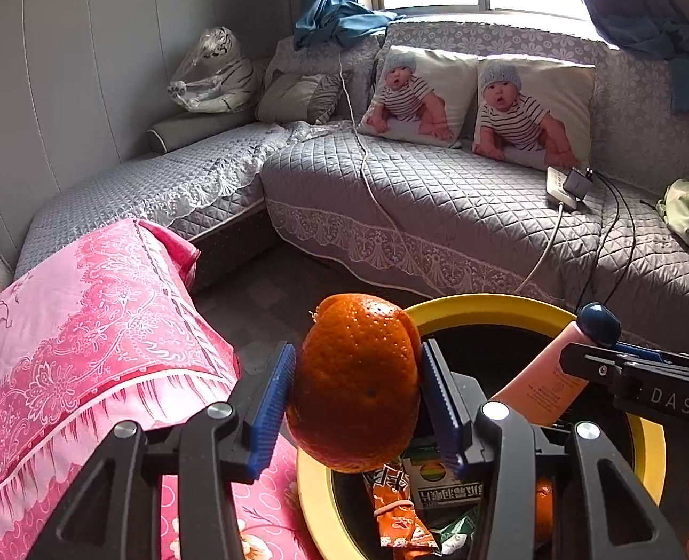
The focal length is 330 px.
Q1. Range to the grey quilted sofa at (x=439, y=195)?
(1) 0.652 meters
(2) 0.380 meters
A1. 1

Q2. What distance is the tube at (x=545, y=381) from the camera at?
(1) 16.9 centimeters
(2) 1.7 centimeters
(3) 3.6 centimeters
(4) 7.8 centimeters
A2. 1

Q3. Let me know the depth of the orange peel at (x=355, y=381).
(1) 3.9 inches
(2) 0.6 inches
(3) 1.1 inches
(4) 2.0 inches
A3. 1

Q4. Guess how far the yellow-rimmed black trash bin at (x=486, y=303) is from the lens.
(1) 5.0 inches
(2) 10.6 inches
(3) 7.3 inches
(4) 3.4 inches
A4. 2

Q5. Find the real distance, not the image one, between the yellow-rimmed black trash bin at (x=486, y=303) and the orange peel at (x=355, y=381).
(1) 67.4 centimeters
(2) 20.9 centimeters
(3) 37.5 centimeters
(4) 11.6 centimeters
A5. 2

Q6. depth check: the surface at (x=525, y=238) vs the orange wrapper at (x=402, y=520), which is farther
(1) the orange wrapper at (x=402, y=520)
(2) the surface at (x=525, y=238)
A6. 2

